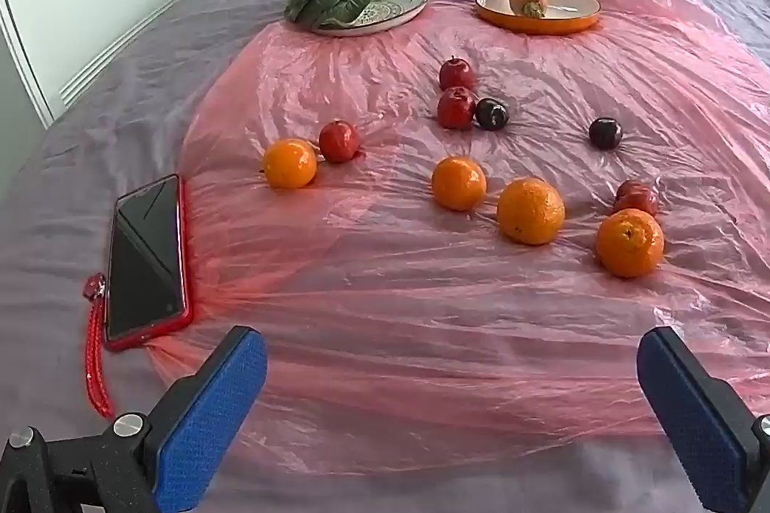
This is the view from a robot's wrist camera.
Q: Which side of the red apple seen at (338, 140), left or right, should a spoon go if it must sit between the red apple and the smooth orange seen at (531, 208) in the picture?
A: Right
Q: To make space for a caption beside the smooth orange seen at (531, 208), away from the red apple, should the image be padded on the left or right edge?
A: Right
